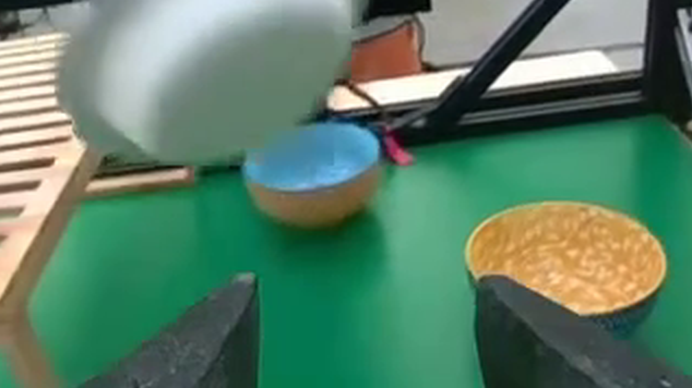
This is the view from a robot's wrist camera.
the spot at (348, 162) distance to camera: 62.7 centimeters
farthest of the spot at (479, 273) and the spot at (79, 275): the spot at (79, 275)
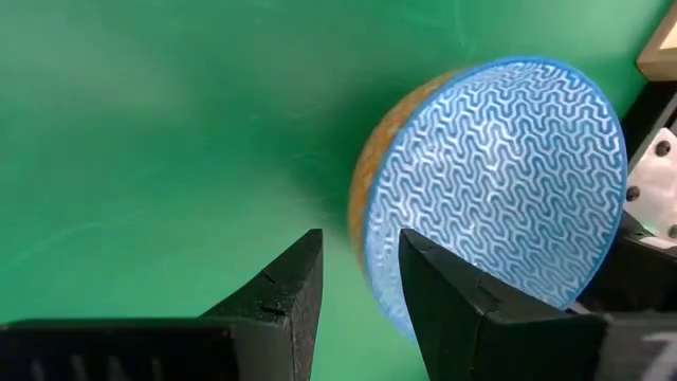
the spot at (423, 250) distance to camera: 8.9 centimeters
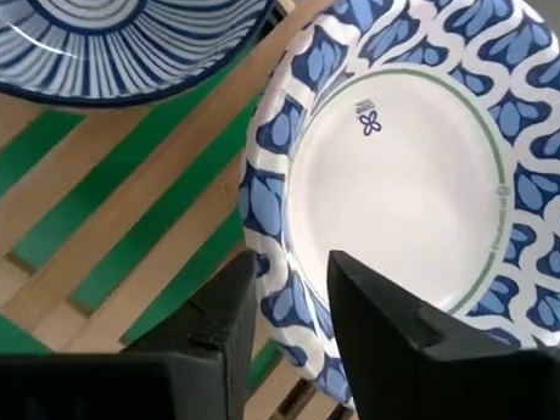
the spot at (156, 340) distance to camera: 6.1 centimeters
